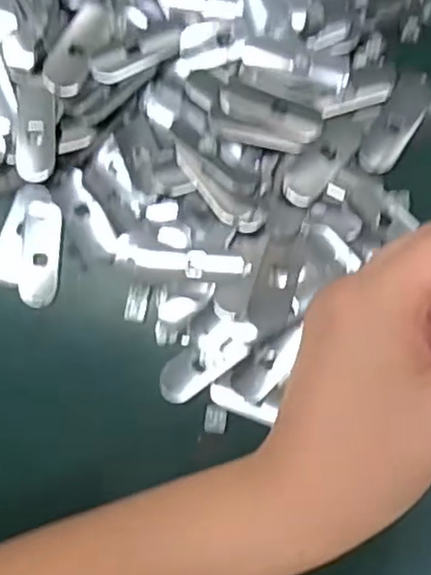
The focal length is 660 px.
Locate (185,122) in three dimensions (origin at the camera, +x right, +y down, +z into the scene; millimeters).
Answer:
(-14, -78, 319)

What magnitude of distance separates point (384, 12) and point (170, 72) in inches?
4.31

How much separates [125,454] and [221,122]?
0.546 feet

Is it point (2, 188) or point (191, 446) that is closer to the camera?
point (191, 446)

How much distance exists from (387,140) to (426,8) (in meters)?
0.070

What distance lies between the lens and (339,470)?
205 mm

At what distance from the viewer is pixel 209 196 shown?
314 mm

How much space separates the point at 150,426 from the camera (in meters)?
0.320

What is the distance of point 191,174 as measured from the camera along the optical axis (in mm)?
314

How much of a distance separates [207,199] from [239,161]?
0.024m

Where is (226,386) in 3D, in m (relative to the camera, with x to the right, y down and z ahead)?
(0.005, 0.048, 0.316)

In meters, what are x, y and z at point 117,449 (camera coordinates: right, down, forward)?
(-0.047, 0.079, 0.325)

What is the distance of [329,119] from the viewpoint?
1.052 feet

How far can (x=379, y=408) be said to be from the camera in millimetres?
201

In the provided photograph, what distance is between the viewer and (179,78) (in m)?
0.328

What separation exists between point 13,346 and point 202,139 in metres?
0.138

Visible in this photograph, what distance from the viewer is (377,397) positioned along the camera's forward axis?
0.201 m

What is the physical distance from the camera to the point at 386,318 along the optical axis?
0.198 metres

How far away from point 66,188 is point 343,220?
13.8 centimetres
